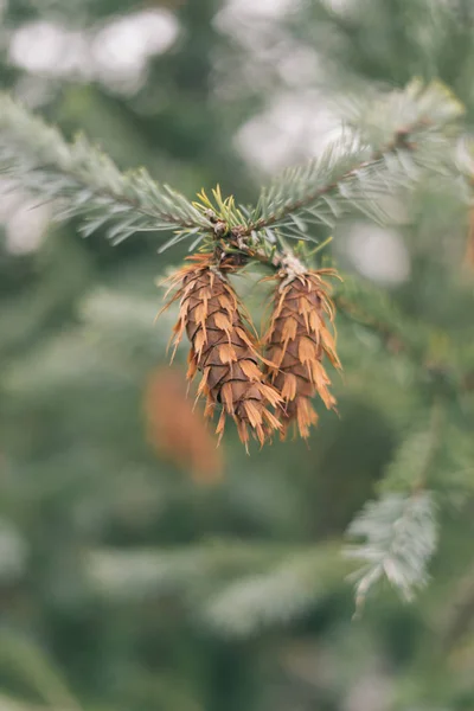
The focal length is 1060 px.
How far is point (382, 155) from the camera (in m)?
0.37
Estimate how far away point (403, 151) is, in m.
0.38
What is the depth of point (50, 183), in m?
0.38
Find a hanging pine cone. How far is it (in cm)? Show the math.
Location: (222, 350)
Edge pixels: (189, 257), (262, 442)
Size in pixels = sqrt((262 - 189)^2 + (442 - 257)^2) = 199 px
True size: about 6.8 cm
Depth = focal length * true size / size in pixels = 1060 * 6.8 / 199 = 36.2 cm
